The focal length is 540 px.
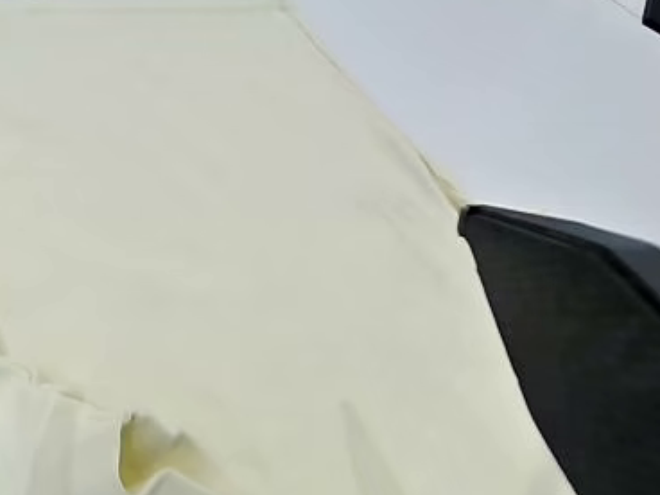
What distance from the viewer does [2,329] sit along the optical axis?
0.648 feet

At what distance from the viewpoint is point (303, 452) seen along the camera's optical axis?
221mm

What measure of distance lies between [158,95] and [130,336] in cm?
16.1

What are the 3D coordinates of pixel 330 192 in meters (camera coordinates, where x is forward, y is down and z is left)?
(0.322, -0.033, 0.000)

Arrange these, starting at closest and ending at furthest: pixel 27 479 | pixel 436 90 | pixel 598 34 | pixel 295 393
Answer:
pixel 27 479
pixel 295 393
pixel 436 90
pixel 598 34

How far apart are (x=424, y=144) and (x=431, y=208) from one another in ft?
0.204

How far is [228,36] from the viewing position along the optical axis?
37.9 centimetres

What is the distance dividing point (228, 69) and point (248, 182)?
10.4cm

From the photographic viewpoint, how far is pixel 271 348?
243mm

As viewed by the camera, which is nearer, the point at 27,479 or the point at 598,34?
the point at 27,479

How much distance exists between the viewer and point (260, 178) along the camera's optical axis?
306 millimetres

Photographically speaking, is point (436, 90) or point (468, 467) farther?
point (436, 90)

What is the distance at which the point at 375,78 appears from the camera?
1.383 ft

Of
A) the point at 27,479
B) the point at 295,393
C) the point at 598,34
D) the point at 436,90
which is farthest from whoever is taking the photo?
the point at 598,34

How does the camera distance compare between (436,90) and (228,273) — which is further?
(436,90)

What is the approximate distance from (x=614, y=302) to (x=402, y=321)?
0.217 metres

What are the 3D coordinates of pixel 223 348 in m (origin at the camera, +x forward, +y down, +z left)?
(0.233, 0.044, 0.046)

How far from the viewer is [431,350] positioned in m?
0.280

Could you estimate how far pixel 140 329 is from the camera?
8.76 inches

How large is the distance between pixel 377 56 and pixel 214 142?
0.634 ft

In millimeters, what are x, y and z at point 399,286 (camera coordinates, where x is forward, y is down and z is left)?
(299, 20, -35)

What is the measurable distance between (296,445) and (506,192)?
0.804ft

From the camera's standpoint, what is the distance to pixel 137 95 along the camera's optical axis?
305mm
